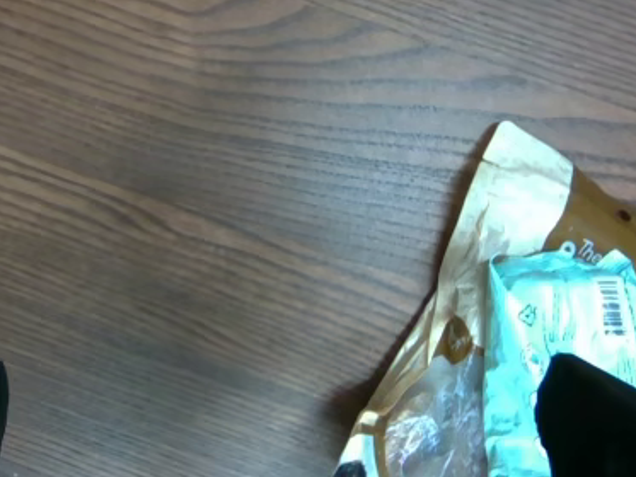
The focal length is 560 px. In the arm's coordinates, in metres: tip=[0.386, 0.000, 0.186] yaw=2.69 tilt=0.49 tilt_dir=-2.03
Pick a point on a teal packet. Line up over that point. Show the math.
Teal packet: pixel (563, 304)
Going straight down, the gripper lands at: (257, 262)
Offset right in the image ≈ 0.132 m
Offset up in the image ≈ -0.011 m
Image right, in the arm's axes = (cos(yaw), sin(yaw)) = (cos(2.69), sin(2.69)) = (-0.900, 0.436)
Image up, in the arm's axes = (-sin(yaw), cos(yaw)) = (-0.436, -0.900)
Move = offset right × image right + offset up × image up = 0.132 × (-0.900, 0.436) + (-0.011) × (-0.436, -0.900) = (-0.114, 0.067) m
New position = tip + move = (0.386, 0.000) + (-0.114, 0.067) = (0.272, 0.067) m
Distance to move = √((-0.114)² + 0.067²) = 0.132 m
Lined up before the move (within 0.02 m)? 0.132 ≥ 0.02, so no
